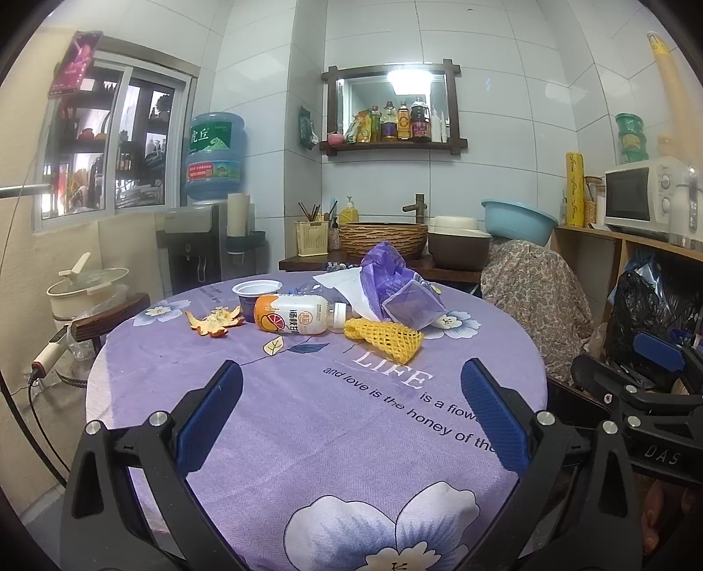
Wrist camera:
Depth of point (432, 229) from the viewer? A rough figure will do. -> 0.90 metres.
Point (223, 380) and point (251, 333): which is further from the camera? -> Point (251, 333).
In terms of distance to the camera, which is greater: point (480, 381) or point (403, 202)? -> Point (403, 202).
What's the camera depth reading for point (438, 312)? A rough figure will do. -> 0.39 metres.
